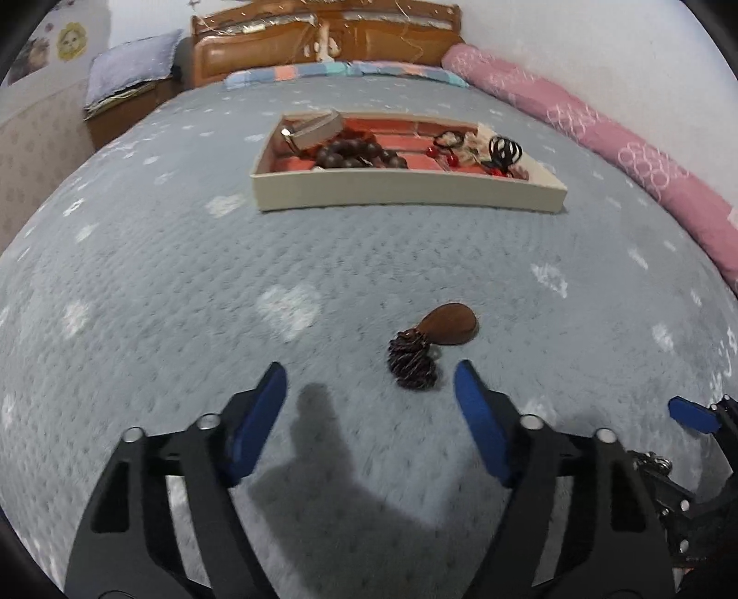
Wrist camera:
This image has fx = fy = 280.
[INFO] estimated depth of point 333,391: 13.3 cm
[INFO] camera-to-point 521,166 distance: 32.6 cm
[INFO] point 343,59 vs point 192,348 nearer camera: Point 192,348
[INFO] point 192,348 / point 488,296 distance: 18.9 cm
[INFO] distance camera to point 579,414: 12.1 cm
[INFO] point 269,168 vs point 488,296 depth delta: 8.3 cm
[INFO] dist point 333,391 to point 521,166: 37.4 cm
